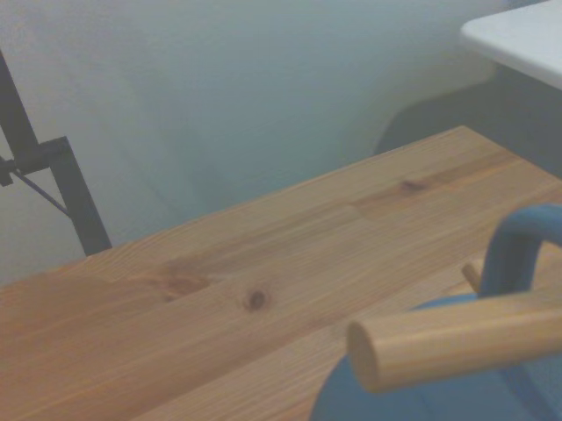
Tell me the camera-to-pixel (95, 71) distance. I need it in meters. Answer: 0.670
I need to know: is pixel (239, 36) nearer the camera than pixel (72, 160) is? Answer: No.
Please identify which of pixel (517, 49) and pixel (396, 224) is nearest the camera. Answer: pixel (396, 224)
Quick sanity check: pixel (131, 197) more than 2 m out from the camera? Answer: No.
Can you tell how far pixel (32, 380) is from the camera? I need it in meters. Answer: 0.361
